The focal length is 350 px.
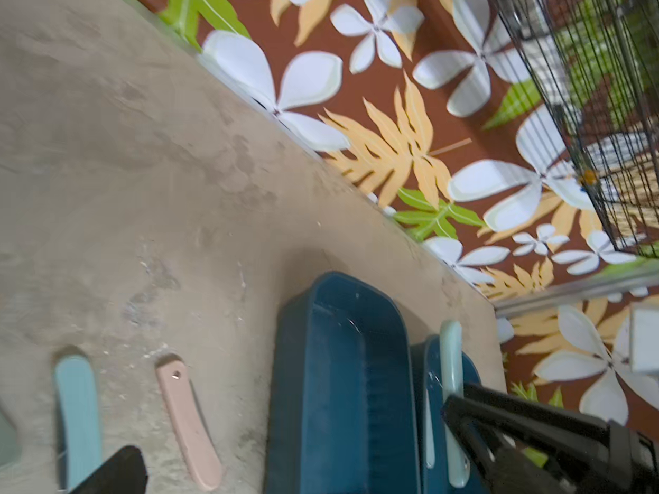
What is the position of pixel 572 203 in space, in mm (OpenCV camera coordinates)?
(406, -66, 615)

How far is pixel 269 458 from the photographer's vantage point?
31.0cm

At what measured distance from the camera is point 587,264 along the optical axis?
29.68 inches

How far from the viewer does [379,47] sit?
1.423ft

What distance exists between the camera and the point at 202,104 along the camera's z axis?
398 mm

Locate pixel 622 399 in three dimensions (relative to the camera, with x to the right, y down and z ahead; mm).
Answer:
(568, 278, 691)

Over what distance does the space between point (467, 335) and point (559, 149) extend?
352mm

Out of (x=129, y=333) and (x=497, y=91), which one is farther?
(x=497, y=91)

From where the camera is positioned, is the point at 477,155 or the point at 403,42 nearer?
the point at 403,42

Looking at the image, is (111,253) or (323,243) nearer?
(111,253)

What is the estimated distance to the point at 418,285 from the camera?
0.630 metres

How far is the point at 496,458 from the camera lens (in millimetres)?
94

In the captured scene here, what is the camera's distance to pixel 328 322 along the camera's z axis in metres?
0.427

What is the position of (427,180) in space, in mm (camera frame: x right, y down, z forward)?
(161, -101, 597)

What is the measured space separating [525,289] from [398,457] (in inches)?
24.44

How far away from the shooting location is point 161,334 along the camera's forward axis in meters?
0.286

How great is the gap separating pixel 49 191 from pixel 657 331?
0.378 metres

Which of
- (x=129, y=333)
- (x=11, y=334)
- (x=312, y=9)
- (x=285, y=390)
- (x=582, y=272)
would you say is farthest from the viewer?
(x=582, y=272)

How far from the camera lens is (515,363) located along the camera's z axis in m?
0.853

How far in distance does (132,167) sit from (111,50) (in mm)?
112

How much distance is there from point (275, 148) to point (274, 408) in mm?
297

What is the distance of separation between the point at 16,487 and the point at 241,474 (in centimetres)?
15.7

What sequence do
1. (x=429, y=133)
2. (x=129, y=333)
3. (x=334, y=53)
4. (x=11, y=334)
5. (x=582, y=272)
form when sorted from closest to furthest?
(x=11, y=334) < (x=129, y=333) < (x=334, y=53) < (x=429, y=133) < (x=582, y=272)
